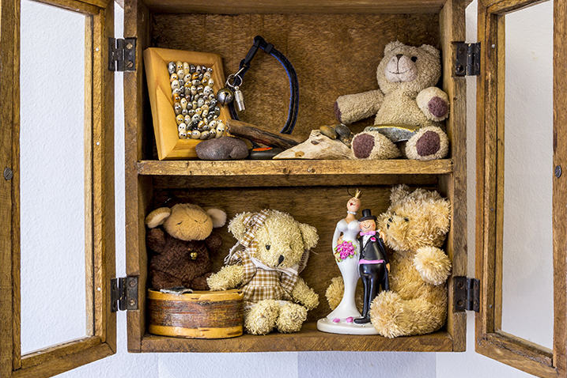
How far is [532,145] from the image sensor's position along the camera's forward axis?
1.20m

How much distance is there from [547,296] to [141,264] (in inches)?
27.9

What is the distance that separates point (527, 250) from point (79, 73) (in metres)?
0.83

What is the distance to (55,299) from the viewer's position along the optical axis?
1131 mm

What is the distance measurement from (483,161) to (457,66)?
0.16 meters

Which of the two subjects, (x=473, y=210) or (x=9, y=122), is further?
(x=473, y=210)

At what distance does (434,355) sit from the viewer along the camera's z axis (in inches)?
52.2

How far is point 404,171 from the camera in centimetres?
107

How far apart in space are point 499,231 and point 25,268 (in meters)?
0.78

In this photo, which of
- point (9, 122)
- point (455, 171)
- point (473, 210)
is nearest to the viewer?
point (9, 122)

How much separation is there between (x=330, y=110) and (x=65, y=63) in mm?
471

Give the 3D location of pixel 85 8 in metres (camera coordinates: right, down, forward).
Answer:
(-0.30, -0.28, 1.06)

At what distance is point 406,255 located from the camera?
1174mm

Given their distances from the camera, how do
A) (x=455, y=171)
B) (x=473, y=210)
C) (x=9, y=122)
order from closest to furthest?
1. (x=9, y=122)
2. (x=455, y=171)
3. (x=473, y=210)

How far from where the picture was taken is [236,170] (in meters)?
1.08

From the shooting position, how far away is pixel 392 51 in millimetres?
1200

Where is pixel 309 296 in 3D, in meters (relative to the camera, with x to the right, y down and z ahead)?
(0.05, 0.19, 1.23)

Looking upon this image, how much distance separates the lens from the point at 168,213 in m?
1.17

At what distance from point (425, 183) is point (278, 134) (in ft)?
0.94

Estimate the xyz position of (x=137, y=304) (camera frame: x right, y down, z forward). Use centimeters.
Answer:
(-23, 19, 111)

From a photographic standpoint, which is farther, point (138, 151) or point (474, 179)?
point (474, 179)

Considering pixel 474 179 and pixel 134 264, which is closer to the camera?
pixel 134 264

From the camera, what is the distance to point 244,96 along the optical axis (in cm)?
126
